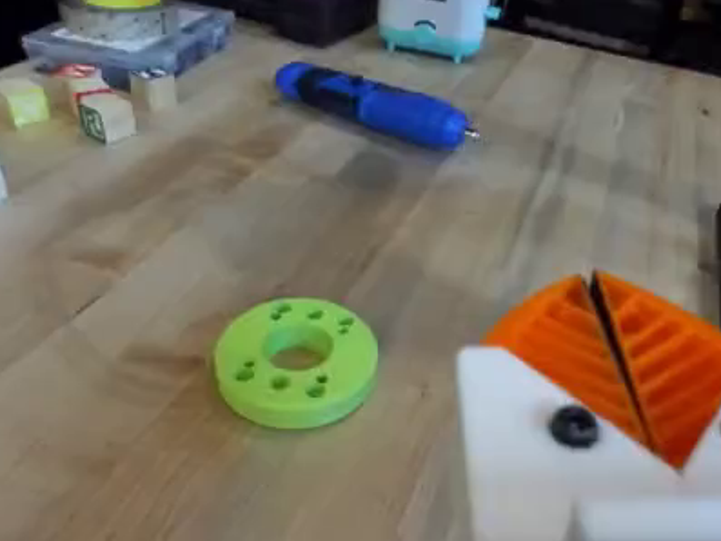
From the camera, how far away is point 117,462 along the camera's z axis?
332 millimetres

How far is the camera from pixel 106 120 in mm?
574

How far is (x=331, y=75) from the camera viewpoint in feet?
2.146

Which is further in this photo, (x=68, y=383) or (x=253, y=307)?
(x=253, y=307)

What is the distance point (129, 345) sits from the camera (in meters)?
0.394

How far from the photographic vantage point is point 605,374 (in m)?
0.129

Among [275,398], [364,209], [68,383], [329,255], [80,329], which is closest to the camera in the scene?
[275,398]

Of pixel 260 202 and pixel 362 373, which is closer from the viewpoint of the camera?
pixel 362 373

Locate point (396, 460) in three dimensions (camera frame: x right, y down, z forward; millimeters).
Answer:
(19, 97, 337)

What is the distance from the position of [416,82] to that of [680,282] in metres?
0.398

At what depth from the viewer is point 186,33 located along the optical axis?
725mm

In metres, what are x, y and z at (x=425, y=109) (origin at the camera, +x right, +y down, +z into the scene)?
(0.060, -0.146, 0.597)

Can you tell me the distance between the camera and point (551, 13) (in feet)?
6.003

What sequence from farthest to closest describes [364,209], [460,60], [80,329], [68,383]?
[460,60] → [364,209] → [80,329] → [68,383]

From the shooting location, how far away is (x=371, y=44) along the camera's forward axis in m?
0.842

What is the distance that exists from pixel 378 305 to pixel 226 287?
99 mm

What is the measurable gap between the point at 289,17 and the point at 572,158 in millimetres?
395

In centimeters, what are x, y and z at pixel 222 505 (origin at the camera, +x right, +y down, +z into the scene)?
(-6.3, 10.8, 31.4)

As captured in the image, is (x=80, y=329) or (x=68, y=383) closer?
(x=68, y=383)

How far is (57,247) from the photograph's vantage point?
466 mm

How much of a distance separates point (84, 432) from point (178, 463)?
0.052m

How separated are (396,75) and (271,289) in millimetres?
418

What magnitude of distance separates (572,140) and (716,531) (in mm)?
626
